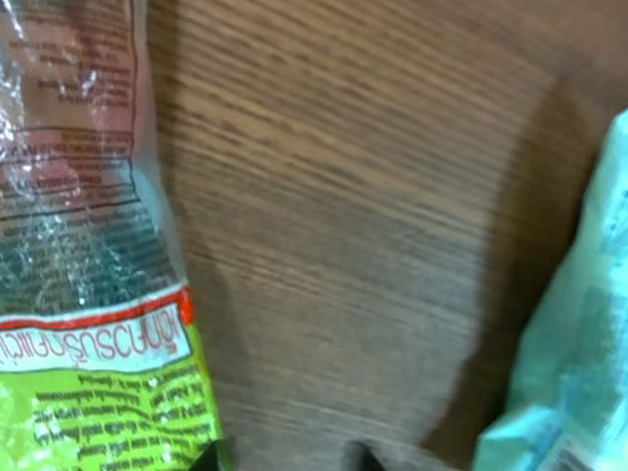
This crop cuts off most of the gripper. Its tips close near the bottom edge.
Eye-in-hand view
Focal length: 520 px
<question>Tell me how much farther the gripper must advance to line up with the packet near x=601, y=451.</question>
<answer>About 36mm, forward only.</answer>
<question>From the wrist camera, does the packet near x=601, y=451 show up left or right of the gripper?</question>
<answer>That's right.</answer>
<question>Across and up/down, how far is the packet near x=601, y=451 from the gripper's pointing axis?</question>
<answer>You'd move 86mm right and 30mm down.</answer>
